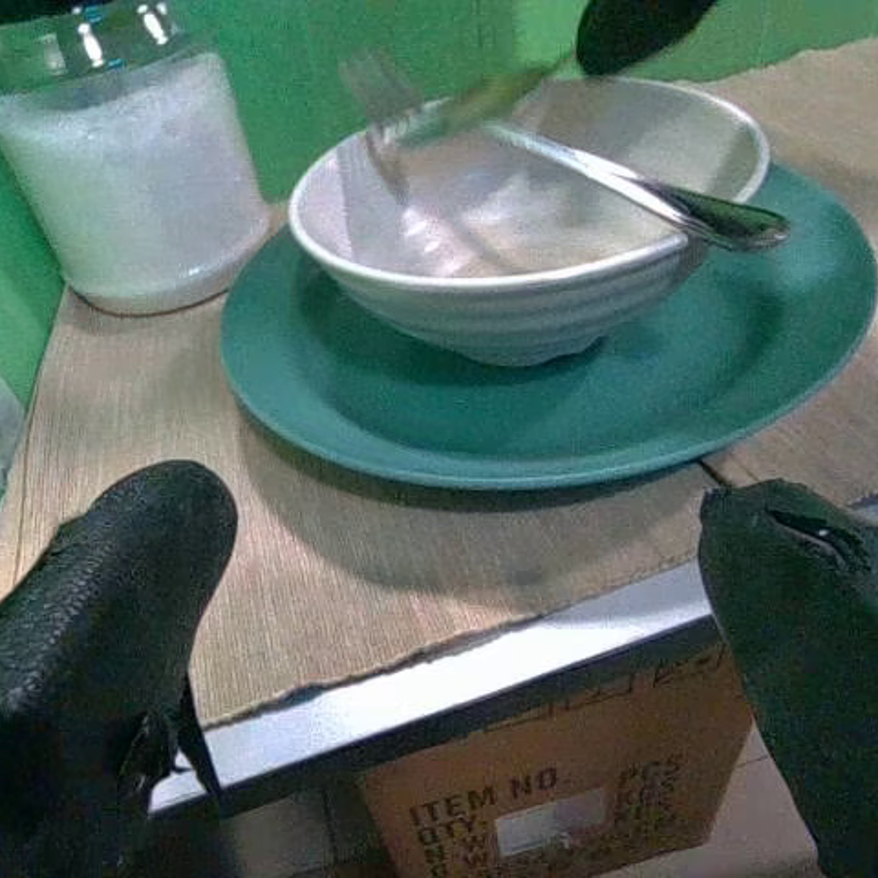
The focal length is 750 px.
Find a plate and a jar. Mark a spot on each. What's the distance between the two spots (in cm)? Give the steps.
Plate: at (767, 324), depth ≈ 25.8 cm
Jar: at (108, 99), depth ≈ 29.7 cm
Offset in the image plane ≈ 26.0 cm
Depth offset = 29.7 − 25.8 = 3.9 cm
Distance = √(offset in the image plane² + depth offset²) = √(26.0² + 3.9²) = 26.3 cm
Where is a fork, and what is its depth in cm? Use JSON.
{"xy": [730, 229], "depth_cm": 19.8}
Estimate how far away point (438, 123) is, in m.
0.297
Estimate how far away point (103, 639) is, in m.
0.067
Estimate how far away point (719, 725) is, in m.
0.572
